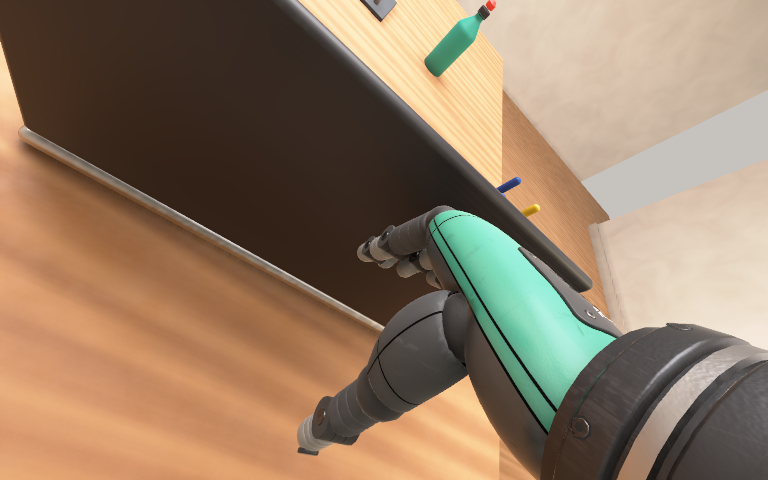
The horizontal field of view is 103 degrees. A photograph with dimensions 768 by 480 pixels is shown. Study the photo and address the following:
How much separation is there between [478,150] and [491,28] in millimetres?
3743

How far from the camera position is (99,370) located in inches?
9.92

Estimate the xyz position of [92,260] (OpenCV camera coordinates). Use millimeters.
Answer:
(-260, 18, 276)

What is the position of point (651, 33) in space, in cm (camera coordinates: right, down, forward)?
(293.5, -226.6, 339.6)

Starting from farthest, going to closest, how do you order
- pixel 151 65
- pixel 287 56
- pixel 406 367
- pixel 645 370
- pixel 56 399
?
pixel 56 399 → pixel 151 65 → pixel 287 56 → pixel 406 367 → pixel 645 370

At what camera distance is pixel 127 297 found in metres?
0.281

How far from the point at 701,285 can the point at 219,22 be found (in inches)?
160.91

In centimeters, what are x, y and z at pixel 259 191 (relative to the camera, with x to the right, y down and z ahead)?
(-10.5, -4.1, 26.1)

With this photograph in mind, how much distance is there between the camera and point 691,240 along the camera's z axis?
10.288ft

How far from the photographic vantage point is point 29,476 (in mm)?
211

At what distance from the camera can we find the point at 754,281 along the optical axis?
2600mm

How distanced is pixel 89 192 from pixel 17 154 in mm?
57

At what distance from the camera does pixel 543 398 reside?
6.6cm

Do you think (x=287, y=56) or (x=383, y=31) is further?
(x=383, y=31)

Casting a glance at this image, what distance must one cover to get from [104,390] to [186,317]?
0.253 feet

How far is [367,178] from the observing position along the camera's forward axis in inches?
8.82

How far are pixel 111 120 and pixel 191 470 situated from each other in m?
0.291

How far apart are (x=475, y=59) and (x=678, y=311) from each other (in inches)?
125.51

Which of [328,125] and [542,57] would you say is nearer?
[328,125]

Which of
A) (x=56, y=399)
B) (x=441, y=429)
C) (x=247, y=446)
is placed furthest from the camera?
(x=441, y=429)

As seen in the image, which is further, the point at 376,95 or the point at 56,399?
the point at 56,399

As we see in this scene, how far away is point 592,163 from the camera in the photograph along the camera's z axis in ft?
15.171

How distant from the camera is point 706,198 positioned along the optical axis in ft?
10.671
